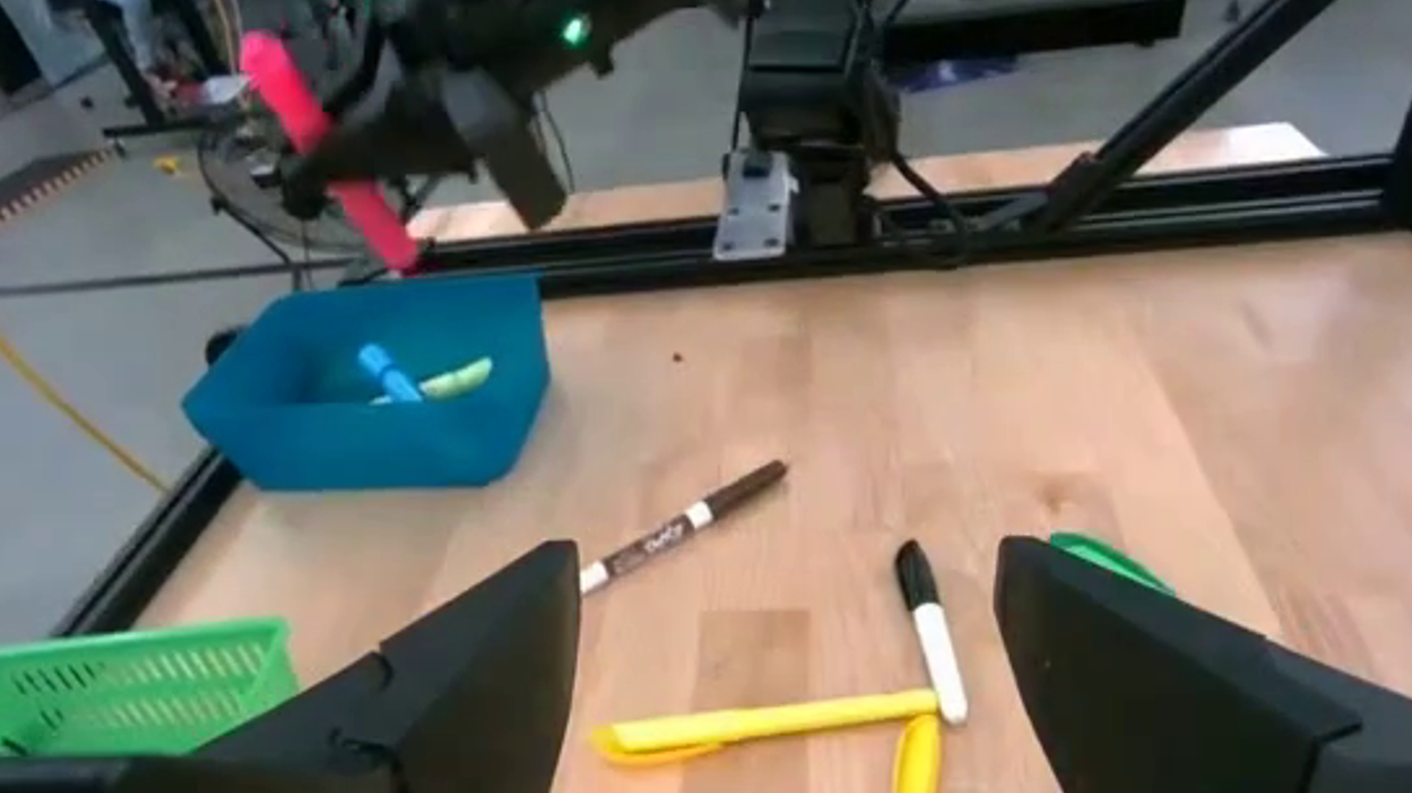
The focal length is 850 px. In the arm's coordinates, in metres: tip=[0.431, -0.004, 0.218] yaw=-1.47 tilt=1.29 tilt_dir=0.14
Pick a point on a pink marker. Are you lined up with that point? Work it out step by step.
Pink marker: pixel (282, 87)
Going straight down, the gripper lands: below the picture
Offset right in the picture: about -0.177 m
Offset up in the picture: about 0.267 m
Picture right, in the arm's axes = (cos(yaw), sin(yaw)) = (cos(-1.47), sin(-1.47)) = (0.101, -0.995)
Picture up, in the arm's axes = (-sin(yaw), cos(yaw)) = (0.995, 0.101)
Move = offset right * picture right + offset up * picture up = -0.177 * (0.101, -0.995) + 0.267 * (0.995, 0.101) = (0.248, 0.203) m
Target = tip + move = (0.431, -0.004) + (0.248, 0.203) = (0.679, 0.199) m
Distance to move = sqrt(0.248^2 + 0.203^2) = 0.320 m
Lined up (within 0.02 m)? 0.320 >= 0.02, so no
